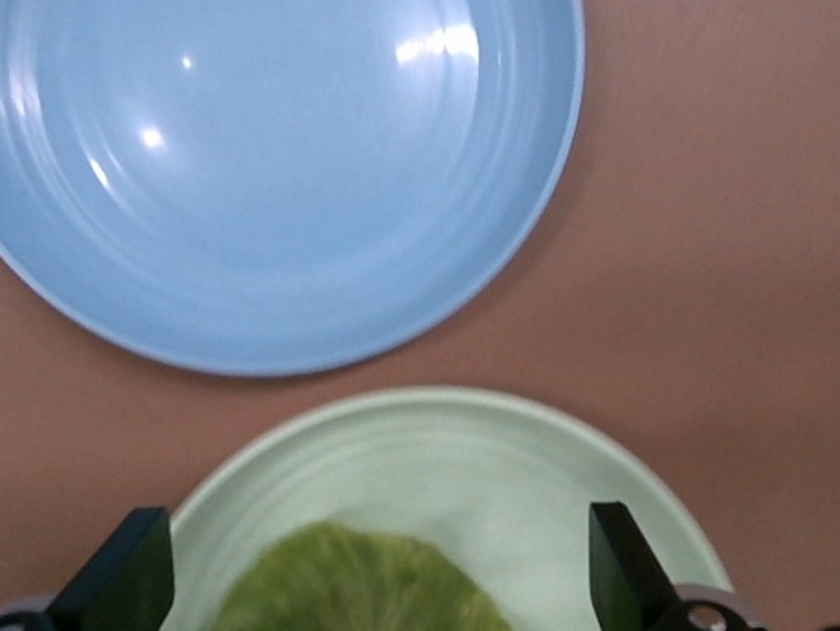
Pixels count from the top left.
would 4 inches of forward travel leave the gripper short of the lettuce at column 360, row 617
no
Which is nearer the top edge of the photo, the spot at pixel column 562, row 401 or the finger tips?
the spot at pixel column 562, row 401
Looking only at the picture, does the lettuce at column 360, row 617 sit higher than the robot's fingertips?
no
